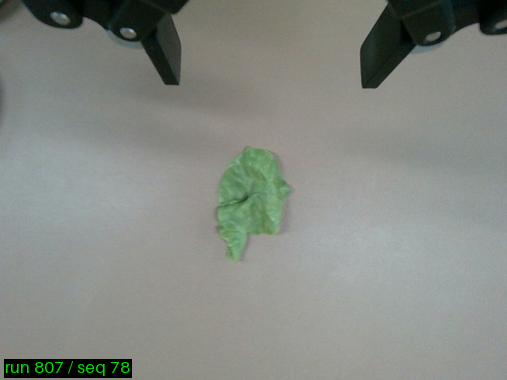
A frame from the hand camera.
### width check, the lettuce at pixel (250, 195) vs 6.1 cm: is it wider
Yes.

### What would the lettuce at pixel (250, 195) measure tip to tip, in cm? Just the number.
15.1

